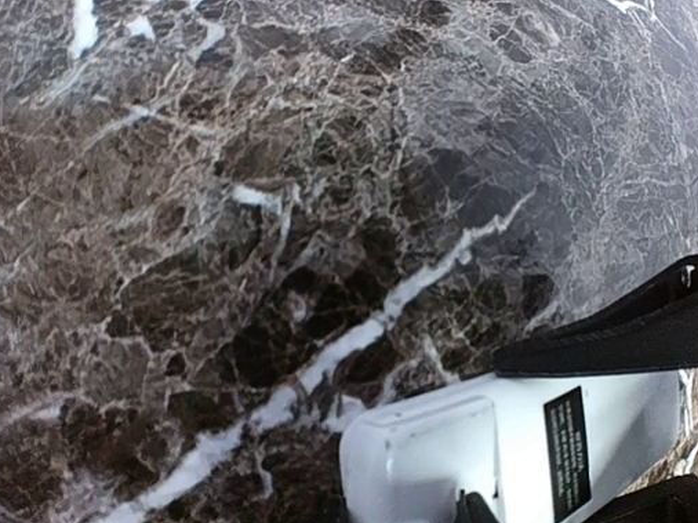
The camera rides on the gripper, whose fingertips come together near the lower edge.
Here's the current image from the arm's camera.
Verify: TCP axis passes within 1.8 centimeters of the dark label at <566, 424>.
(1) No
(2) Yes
1
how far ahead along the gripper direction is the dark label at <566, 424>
0.026 meters
